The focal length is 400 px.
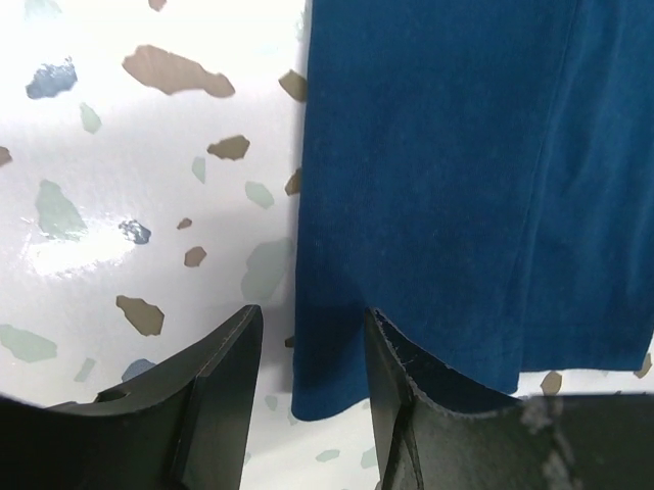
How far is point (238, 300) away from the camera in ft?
0.49

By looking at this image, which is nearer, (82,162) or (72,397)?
(82,162)

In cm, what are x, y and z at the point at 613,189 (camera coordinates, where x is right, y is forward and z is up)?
(12.8, 17.9, 2.7)

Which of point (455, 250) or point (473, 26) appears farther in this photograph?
point (455, 250)

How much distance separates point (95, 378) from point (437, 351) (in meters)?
0.14

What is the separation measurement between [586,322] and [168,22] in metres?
0.22

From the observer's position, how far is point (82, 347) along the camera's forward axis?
0.452ft

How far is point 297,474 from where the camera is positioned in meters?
0.19

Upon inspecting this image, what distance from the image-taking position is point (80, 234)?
0.13 meters

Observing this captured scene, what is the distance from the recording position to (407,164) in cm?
14.6

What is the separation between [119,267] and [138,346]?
0.03 meters

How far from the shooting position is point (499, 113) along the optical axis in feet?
0.49

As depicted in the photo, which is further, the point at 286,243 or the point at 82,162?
the point at 286,243

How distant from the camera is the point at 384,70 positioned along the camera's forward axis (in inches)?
5.19

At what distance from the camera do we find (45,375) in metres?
0.14

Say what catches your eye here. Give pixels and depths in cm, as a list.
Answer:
- cloth (449, 174): 15.2 cm

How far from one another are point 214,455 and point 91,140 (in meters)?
0.10

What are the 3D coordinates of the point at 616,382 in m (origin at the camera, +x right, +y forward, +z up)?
(0.172, 0.239, -0.082)
